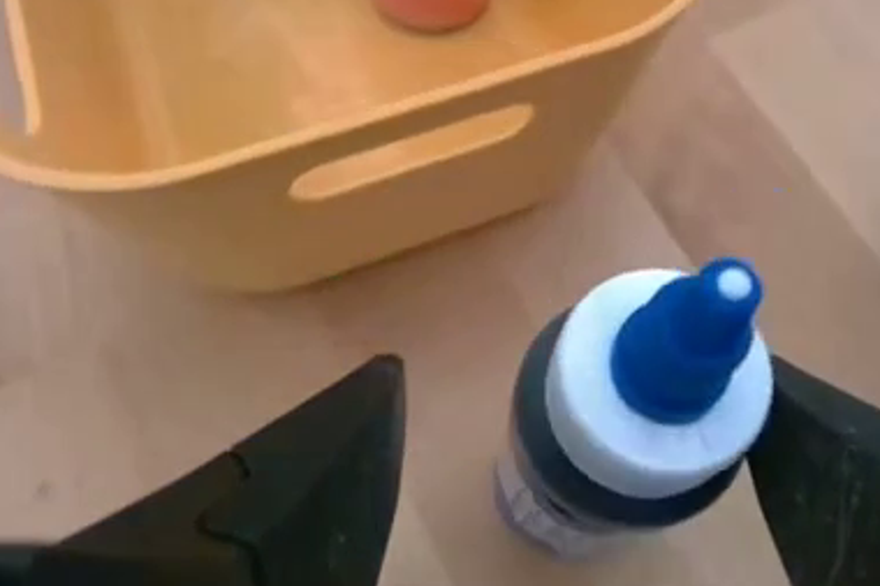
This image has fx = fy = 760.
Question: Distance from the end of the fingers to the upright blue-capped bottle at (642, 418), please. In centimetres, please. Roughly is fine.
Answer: approx. 2 centimetres

